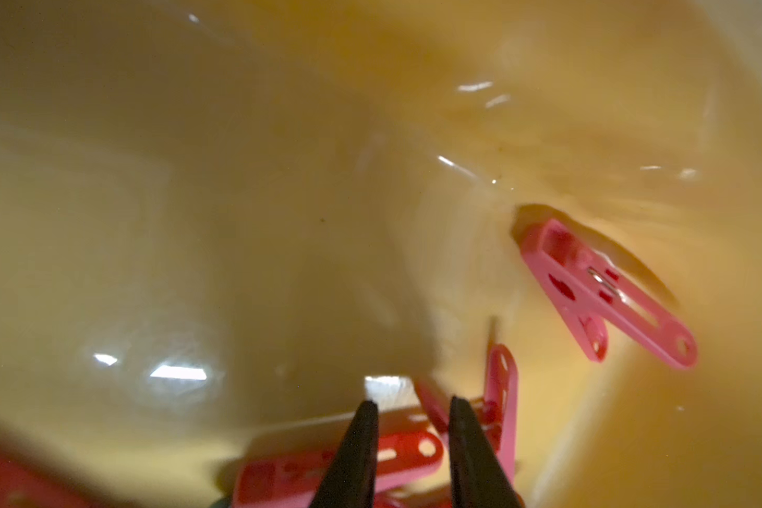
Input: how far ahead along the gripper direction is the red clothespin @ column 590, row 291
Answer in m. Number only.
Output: 0.014
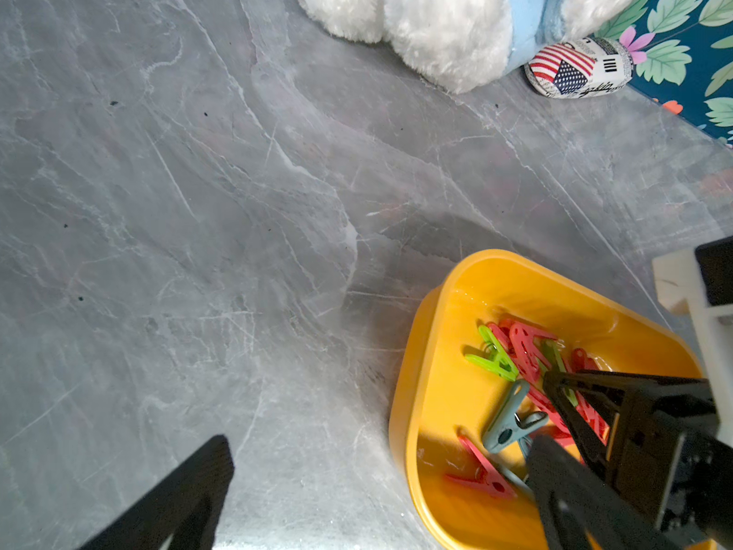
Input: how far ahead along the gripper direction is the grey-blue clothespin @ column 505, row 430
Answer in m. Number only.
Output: 0.099
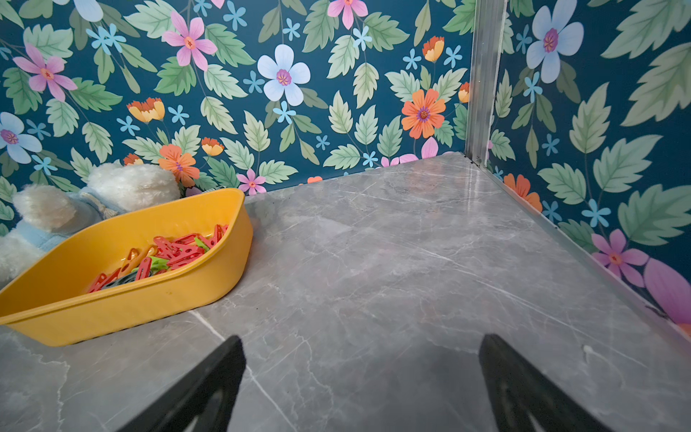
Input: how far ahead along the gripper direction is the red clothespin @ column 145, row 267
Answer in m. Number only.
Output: 0.187
